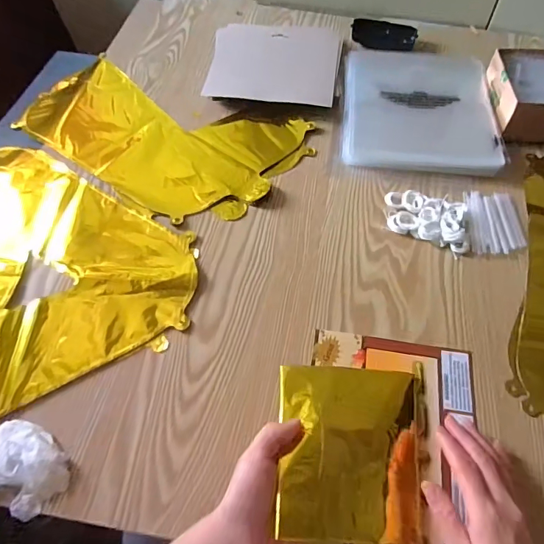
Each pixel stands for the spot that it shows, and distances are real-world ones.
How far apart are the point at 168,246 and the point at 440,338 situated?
0.328m

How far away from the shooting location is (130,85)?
0.664 metres

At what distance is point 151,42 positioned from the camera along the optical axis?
0.712 meters

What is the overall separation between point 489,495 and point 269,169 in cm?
42.4

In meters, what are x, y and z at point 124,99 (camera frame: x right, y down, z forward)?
(-0.229, -0.274, 0.657)

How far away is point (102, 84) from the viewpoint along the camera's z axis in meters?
0.677

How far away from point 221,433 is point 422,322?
0.233 metres

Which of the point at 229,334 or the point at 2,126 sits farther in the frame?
the point at 2,126

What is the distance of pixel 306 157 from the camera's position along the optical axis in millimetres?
574

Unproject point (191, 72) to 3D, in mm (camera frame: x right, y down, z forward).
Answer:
(-131, -331, 671)

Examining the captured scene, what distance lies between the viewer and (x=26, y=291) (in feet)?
1.661

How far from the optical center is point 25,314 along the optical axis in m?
0.490

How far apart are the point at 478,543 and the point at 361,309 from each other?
22.0cm

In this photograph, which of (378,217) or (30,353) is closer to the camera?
(30,353)

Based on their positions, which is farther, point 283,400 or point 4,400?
point 4,400

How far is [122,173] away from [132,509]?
0.391m

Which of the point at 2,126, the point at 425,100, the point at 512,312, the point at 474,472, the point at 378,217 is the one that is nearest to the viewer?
the point at 474,472

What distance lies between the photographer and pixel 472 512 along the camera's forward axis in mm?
335

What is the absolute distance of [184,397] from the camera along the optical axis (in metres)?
0.444

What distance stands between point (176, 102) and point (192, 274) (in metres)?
0.304

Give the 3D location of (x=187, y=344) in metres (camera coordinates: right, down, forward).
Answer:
(-0.086, 0.071, 0.466)

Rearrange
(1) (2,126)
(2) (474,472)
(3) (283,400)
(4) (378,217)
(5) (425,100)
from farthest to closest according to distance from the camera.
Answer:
(1) (2,126) → (5) (425,100) → (4) (378,217) → (3) (283,400) → (2) (474,472)

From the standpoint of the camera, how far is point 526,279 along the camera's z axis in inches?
18.46
